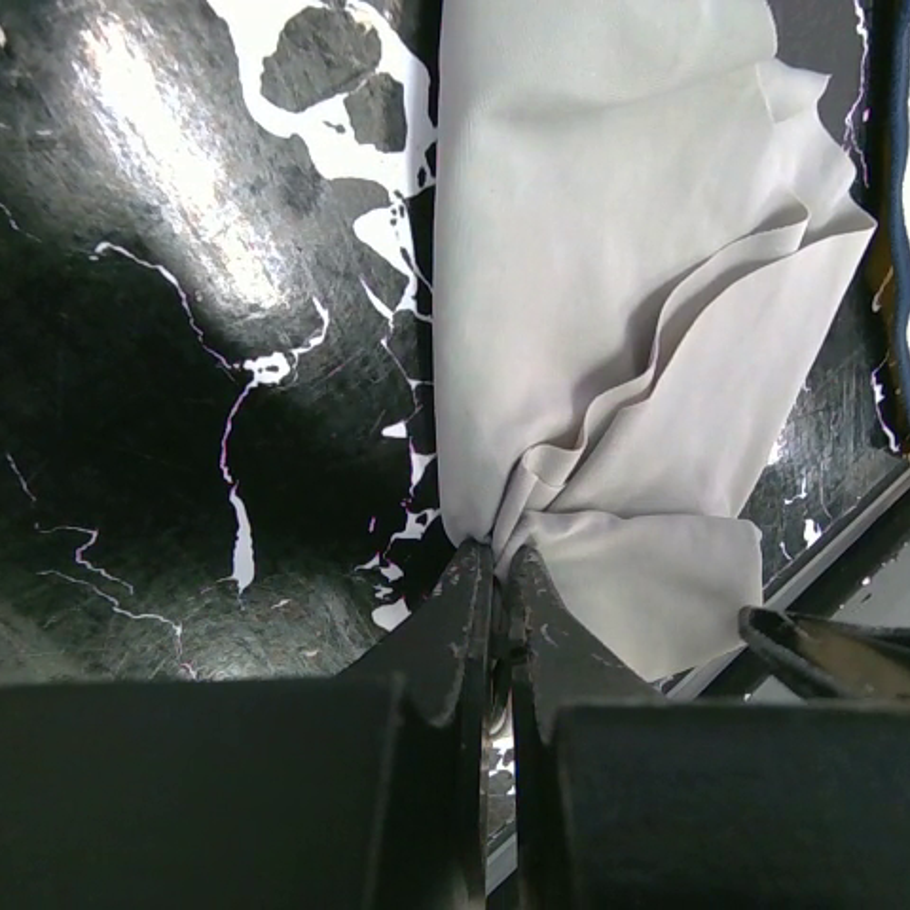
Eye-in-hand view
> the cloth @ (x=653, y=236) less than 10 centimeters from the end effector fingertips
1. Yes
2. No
1
